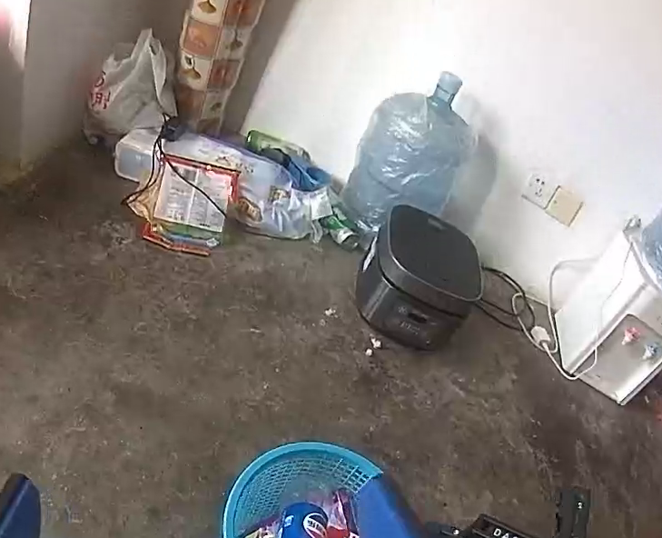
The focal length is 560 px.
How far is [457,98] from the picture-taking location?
1491mm

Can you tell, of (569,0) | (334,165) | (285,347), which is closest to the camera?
(285,347)

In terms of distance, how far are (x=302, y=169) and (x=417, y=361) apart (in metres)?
0.645

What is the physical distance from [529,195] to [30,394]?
4.579 feet

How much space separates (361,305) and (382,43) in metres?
0.735

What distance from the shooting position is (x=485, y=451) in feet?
3.745

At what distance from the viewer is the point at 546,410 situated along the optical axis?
4.401 ft

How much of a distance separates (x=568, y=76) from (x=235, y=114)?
3.289ft

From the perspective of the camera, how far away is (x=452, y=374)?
1.275 meters

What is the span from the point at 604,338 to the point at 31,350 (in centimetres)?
140.6

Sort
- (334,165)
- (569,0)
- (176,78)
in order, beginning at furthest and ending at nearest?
(334,165), (176,78), (569,0)

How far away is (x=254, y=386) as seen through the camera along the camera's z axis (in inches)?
39.89

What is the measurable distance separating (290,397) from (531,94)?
104.3cm

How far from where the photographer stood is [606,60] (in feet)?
4.281

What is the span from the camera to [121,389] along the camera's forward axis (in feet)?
2.910

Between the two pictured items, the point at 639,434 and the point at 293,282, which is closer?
the point at 293,282

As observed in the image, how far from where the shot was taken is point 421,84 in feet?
4.912

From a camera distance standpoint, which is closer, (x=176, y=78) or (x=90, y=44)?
(x=90, y=44)

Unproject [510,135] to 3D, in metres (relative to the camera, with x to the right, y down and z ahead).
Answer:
(0.519, -0.379, 1.503)

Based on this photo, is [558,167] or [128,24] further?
[558,167]

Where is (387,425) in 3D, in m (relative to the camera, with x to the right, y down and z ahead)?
(0.118, 0.303, 1.076)

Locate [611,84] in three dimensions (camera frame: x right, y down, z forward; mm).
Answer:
(784, -512, 1331)

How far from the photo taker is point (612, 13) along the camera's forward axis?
4.037 ft
